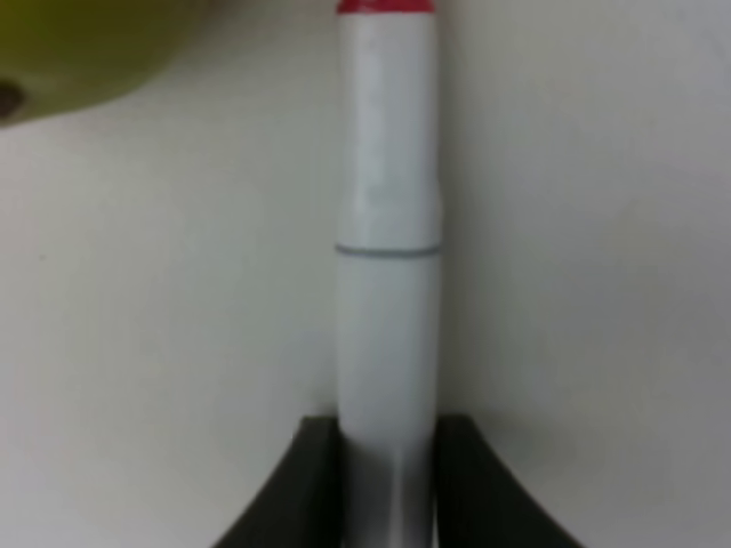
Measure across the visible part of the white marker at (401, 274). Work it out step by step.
Actual size ≈ 1.6 cm
Edges: (339, 274), (440, 274)
Apparent size = 440 − 339 = 101 px
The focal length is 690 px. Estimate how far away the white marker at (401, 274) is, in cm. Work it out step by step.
Distance from the camera = focal length × actual size ÷ apparent size = 690 × 1.6 ÷ 101 = 10.9 cm
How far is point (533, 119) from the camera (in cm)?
10.9
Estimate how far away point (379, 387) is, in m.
0.11
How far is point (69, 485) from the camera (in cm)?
9.4
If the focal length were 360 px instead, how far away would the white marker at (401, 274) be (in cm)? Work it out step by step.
Distance from the camera = focal length × actual size ÷ apparent size = 360 × 1.6 ÷ 101 = 5.7 cm
